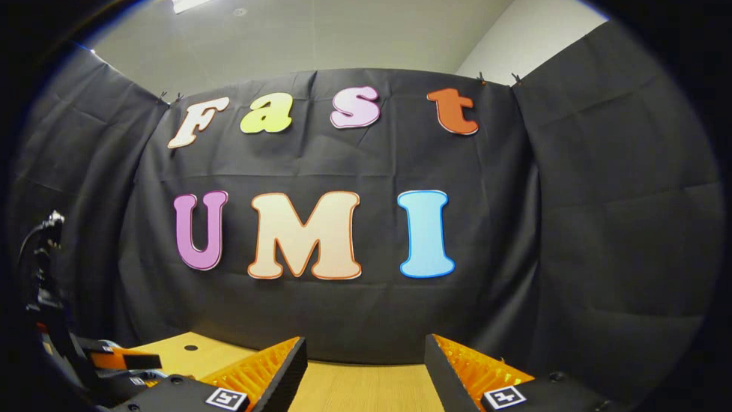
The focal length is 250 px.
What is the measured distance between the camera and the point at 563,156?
25.66 inches

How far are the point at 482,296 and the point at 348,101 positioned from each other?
904mm

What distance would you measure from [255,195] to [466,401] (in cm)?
77.0

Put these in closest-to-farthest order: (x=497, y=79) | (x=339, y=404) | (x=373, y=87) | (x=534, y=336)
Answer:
(x=339, y=404) → (x=534, y=336) → (x=373, y=87) → (x=497, y=79)

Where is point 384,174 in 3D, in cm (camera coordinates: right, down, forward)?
(5.8, -11.0, 73.7)

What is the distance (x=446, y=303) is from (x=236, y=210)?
0.73 meters

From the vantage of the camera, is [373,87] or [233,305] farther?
[373,87]

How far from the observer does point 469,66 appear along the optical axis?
5.722ft

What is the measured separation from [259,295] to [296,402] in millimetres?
381

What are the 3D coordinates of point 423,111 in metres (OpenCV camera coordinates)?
(0.213, -0.406, 0.820)

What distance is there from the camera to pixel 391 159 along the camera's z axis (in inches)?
29.69

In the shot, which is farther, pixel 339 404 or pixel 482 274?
pixel 482 274

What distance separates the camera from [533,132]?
2.639 ft

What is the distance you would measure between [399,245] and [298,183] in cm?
37.4

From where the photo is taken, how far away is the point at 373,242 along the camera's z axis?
674 mm

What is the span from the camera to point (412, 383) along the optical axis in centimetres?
47.2

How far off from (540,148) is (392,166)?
643mm

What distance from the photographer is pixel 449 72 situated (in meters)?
2.07

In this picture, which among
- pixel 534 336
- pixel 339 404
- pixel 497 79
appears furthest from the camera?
pixel 497 79

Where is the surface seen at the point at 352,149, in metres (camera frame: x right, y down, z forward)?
(-0.044, -0.212, 0.766)

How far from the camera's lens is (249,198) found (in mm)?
704

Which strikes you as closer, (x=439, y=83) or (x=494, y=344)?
(x=494, y=344)

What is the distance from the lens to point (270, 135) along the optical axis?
0.77m
